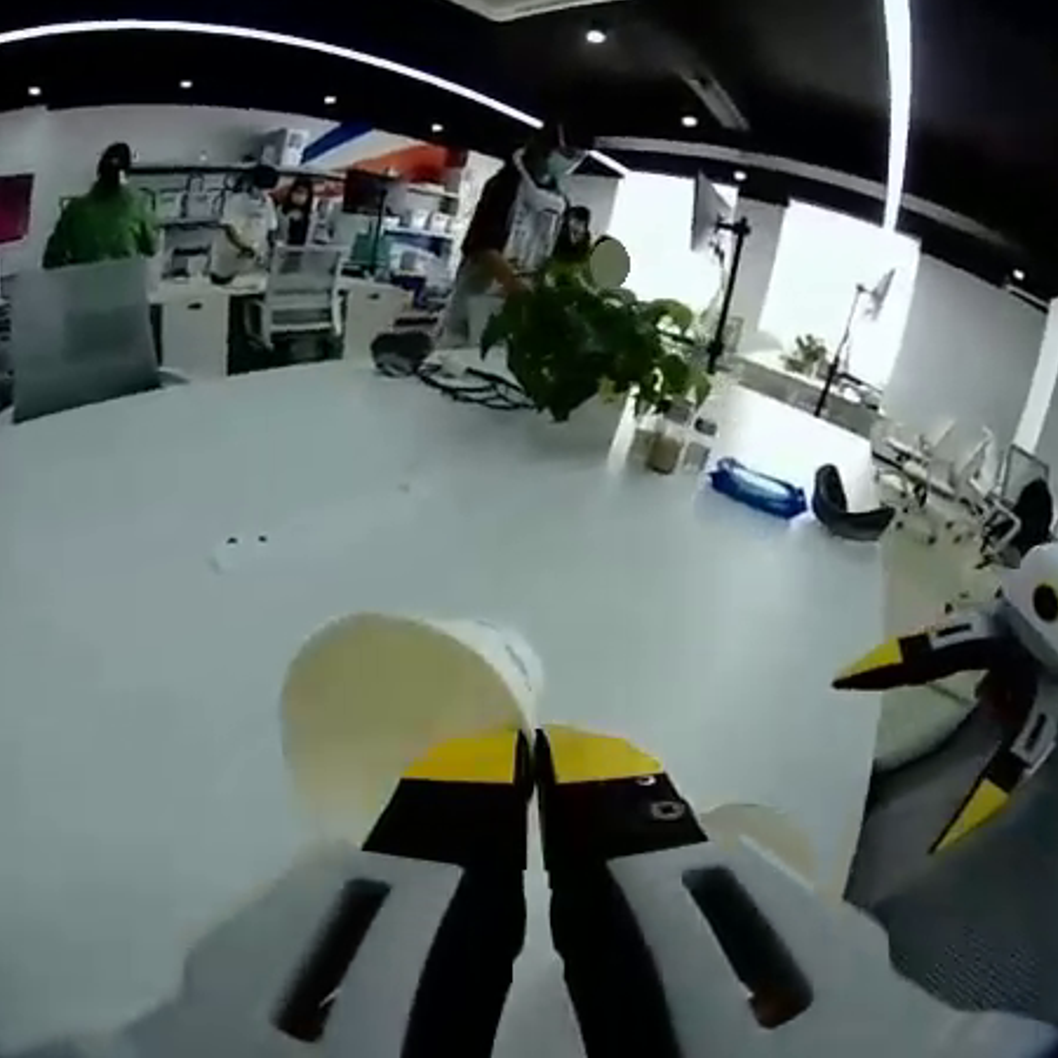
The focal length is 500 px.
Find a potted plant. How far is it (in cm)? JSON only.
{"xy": [584, 342], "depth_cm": 69.4}
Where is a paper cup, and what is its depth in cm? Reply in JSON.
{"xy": [384, 687], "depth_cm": 10.8}
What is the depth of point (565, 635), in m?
0.423
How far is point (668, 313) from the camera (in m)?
0.758
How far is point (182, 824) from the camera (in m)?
0.191
